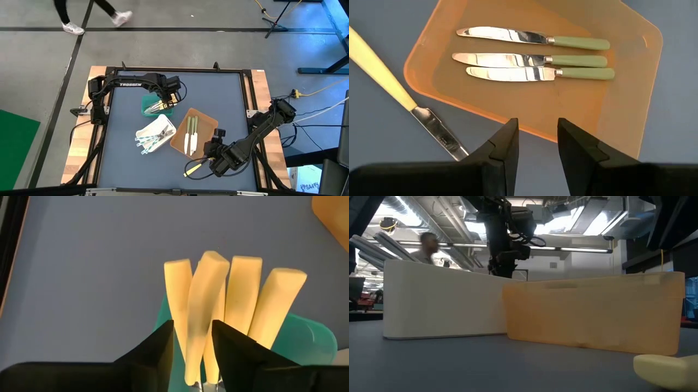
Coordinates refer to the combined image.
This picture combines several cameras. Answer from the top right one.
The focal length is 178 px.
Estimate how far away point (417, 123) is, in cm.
19.3
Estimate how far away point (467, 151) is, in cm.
20.7
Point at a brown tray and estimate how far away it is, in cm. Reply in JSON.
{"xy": [528, 103], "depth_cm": 23.3}
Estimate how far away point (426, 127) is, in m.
0.193
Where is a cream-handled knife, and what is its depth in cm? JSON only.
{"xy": [387, 70], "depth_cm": 18.3}
